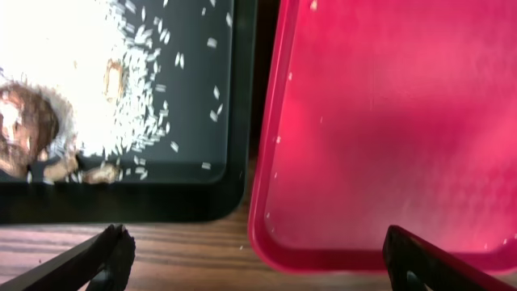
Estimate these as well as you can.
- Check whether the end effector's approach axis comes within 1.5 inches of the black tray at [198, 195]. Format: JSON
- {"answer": false}
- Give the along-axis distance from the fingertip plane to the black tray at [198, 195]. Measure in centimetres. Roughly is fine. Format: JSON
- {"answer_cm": 8}
